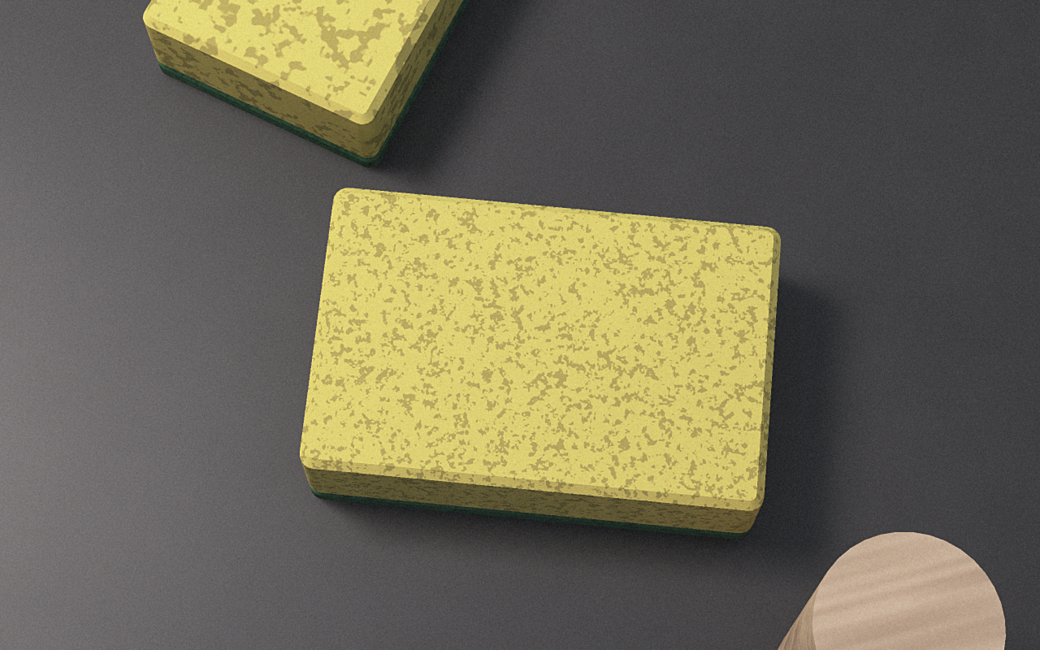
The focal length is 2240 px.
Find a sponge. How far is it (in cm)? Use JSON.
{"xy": [543, 363], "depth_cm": 54.1}
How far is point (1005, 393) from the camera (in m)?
0.574
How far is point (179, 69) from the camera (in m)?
0.591
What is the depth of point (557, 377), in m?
0.540
